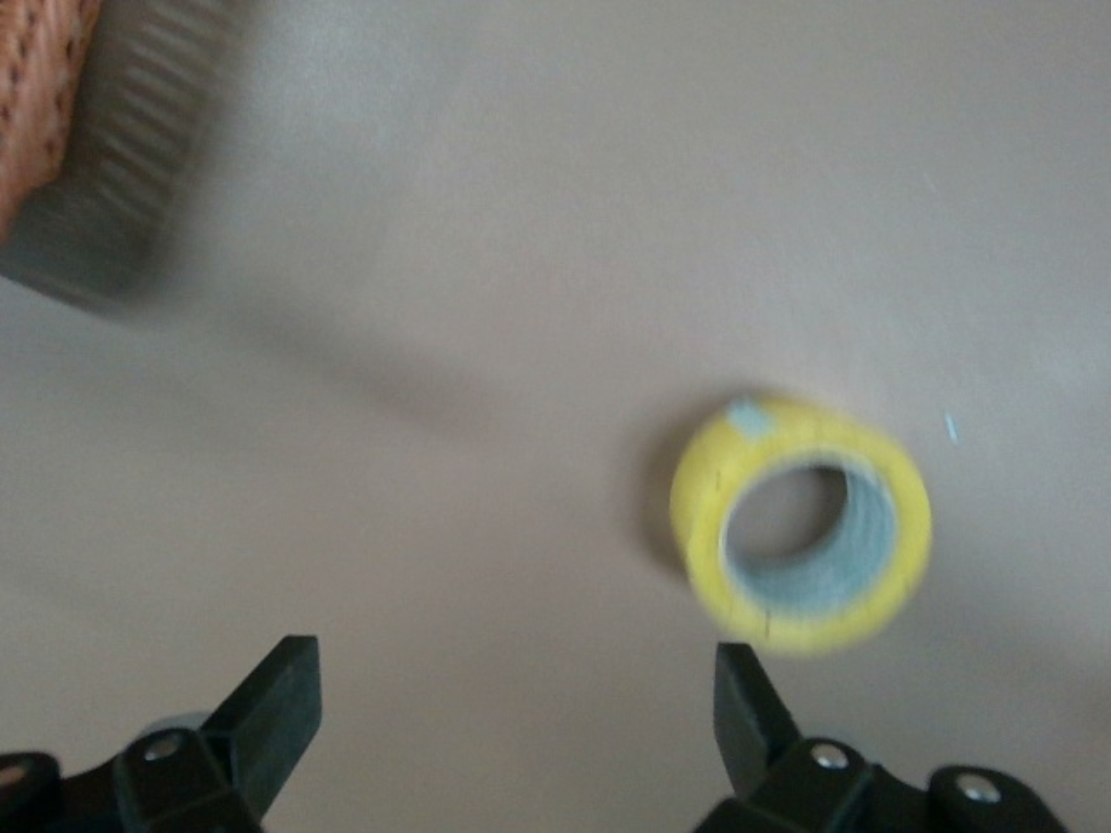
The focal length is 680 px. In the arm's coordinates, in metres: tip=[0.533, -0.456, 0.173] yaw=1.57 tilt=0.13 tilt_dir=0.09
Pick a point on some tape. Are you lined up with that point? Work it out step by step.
Tape: pixel (816, 603)
Spot straight below the gripper: (535, 474)
Offset right in the picture ≈ 0.126 m
Offset up in the picture ≈ -0.051 m
Picture right, in the arm's axes = (cos(yaw), sin(yaw)) = (cos(1.57), sin(1.57)) = (0.001, 1.000)
Picture up, in the arm's axes = (-sin(yaw), cos(yaw)) = (-1.000, 0.001)
Move = offset right × picture right + offset up × picture up = 0.126 × (0.001, 1.000) + (-0.051) × (-1.000, 0.001) = (0.051, 0.126) m
New position = tip + move = (0.533, -0.456) + (0.051, 0.126) = (0.584, -0.330) m
Length of the move = √(0.051² + 0.126²) = 0.136 m
Lined up (within 0.02 m)? 0.136 ≥ 0.02, so no
